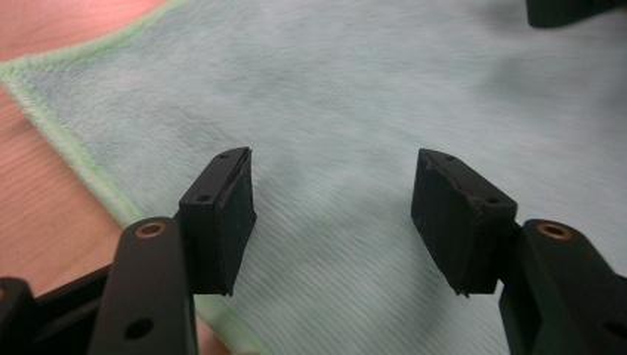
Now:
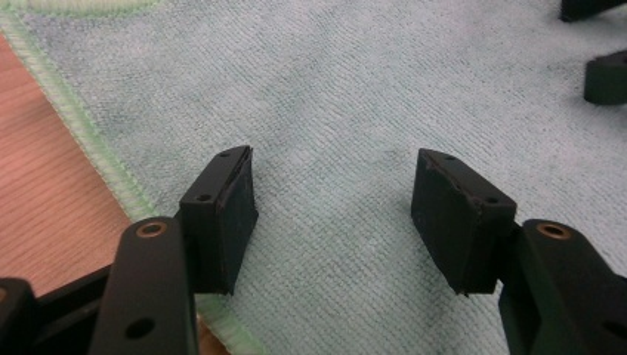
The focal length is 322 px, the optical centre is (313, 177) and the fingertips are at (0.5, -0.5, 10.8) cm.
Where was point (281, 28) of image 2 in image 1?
[254, 38]
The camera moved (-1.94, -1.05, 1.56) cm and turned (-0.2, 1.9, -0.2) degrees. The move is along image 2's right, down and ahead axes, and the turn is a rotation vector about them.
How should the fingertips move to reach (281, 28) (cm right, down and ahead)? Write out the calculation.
Match in image 1: (254, 38)
Lens distortion: small
Without the rotation = (254, 38) rotated by (0.2, -1.9, 0.2) degrees = (243, 36)
Parallax in x = 243 - 281 = -38 px
Pixels from centre = 243 - 313 = -70 px
Depth = (focal length * move right - pixels from centre * move ahead) / parallax = (322 * (-1.94) - (-70) * 1.56) / (-38) = (-624.68 - (-109.2)) / (-38) = -515.48 / (-38) = 13.6 cm
Right of the camera = (x - centre x) * depth / focal length = (281 - 313) * 13.6 / 322 = -1.4 cm
Down from the camera = (y - centre y) * depth / focal length = (28 - 177) * 13.6 / 322 = -6.3 cm
From the fingertips = (right, down, depth) - fingertips = (-1.4, -6.3, 13.6) - (0.5, -0.5, 10.8) = (-1.9, -5.8, 2.8) cm
Between the fingers? no
